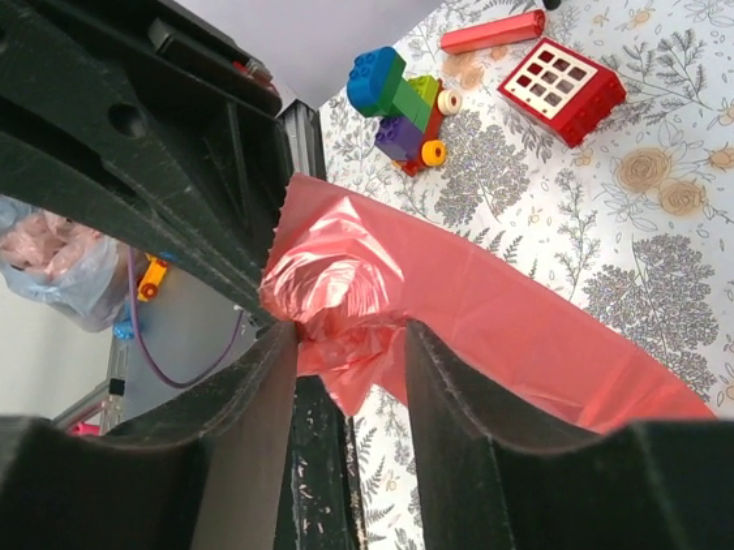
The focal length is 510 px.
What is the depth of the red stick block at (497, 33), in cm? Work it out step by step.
True size ≈ 11.8 cm
Edges: (443, 48), (545, 21)
Size in pixels = √((545 - 443)² + (48 - 21)²) = 106 px
Depth = focal length · true size / size in pixels = 510 · 11.8 / 106 = 56.8 cm
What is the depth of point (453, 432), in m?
0.078
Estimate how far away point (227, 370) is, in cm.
10.2
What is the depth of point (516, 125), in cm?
51.3
